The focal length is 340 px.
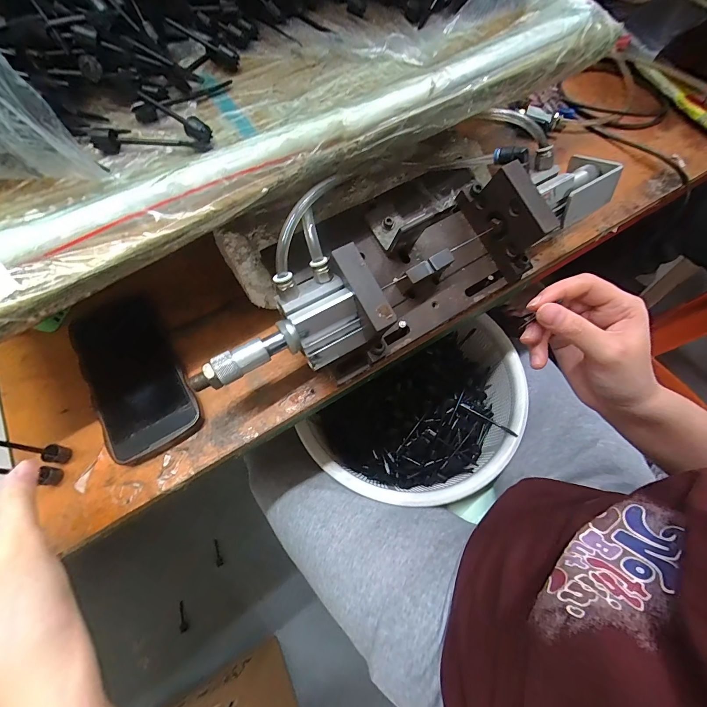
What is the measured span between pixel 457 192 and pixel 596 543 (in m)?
0.34

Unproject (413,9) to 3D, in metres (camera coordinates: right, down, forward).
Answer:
(0.062, -0.354, 0.347)

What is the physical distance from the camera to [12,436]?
30.3cm

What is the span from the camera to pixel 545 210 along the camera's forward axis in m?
0.30

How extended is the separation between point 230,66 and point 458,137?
0.822 ft

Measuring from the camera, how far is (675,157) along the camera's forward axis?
0.47 metres

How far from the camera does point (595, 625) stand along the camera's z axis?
0.18 m

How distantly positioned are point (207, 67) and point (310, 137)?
156mm

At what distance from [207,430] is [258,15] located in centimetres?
40.3

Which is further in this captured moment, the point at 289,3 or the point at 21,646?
the point at 289,3

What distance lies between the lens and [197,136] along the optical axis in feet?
0.85

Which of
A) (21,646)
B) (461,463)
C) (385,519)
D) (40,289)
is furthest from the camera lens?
(461,463)

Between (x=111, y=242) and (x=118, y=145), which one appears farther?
(x=118, y=145)

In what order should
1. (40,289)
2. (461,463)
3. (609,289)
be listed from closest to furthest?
(40,289) → (609,289) → (461,463)

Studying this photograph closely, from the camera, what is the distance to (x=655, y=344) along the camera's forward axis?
87.1 centimetres

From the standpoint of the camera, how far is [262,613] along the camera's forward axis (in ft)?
2.86

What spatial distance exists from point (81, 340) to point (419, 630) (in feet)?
1.48

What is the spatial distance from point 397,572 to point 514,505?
6.04 inches

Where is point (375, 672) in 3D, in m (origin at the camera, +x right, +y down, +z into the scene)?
(0.024, 0.344, 0.363)

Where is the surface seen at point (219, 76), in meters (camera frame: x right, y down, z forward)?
(-0.121, -0.252, 0.306)

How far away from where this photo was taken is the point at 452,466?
0.49 m

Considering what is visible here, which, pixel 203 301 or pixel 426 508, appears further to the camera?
pixel 426 508

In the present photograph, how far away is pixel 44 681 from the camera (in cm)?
15.4
